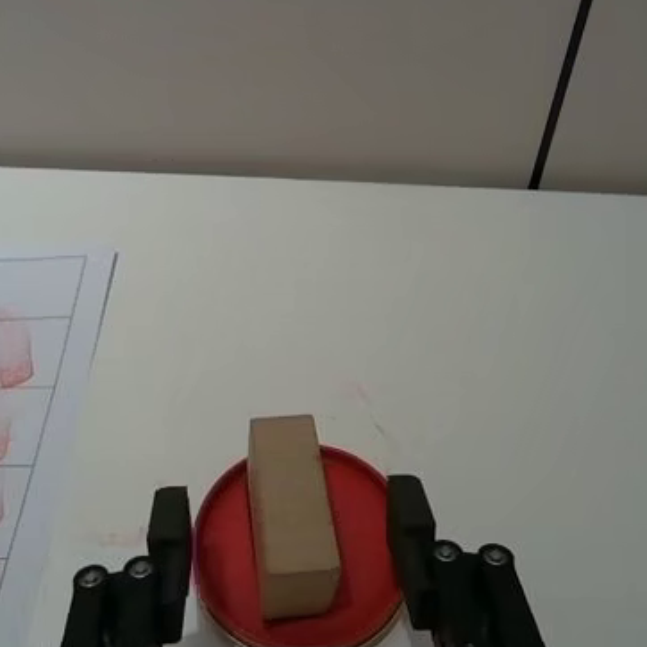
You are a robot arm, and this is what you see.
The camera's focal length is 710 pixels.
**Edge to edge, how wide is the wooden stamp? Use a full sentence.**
The wooden stamp has a width of 2.0 centimeters.

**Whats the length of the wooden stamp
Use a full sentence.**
In the real world, the longest dimension of the wooden stamp is about 5.4 centimeters.

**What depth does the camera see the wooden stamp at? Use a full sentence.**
From where the picture was taken, the wooden stamp is about 18.2 centimeters away.

